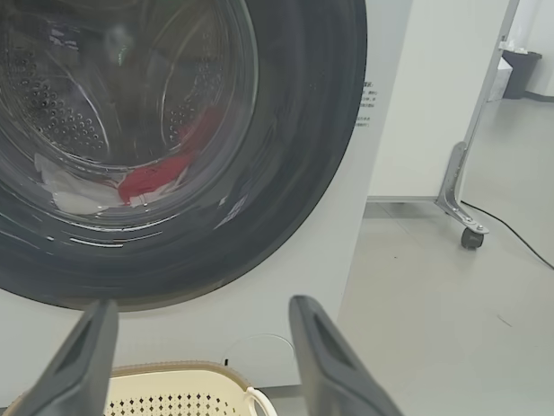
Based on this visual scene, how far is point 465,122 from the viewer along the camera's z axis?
114.8 centimetres

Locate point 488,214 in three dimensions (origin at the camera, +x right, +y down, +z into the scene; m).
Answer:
(0.581, 0.023, 1.343)

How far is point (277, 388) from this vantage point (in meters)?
0.706

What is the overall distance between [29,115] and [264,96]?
0.764ft

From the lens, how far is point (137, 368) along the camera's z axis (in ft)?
1.583

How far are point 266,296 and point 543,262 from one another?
0.886 meters

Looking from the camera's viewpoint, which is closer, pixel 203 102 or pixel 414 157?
pixel 203 102

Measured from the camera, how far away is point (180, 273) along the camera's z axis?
45.8 centimetres

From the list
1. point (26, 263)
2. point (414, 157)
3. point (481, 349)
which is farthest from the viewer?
point (414, 157)

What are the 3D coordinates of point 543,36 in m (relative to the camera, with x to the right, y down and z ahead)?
(1.474, -0.949, 2.833)

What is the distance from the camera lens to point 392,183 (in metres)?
1.208

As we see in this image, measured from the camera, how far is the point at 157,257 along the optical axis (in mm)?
449

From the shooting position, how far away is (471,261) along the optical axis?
1.116 m

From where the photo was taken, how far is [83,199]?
1.448 feet

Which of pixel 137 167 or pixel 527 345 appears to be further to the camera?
pixel 527 345

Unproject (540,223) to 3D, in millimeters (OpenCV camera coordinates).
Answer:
(723, 48, 1351)

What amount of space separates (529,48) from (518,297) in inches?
93.38

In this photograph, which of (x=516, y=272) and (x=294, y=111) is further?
(x=516, y=272)

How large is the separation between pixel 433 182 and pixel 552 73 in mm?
2136

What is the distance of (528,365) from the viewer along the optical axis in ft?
2.725

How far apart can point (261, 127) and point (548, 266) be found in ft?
3.222

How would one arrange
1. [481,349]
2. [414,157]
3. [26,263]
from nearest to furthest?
[26,263] < [481,349] < [414,157]

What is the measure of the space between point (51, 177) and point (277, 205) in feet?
0.785
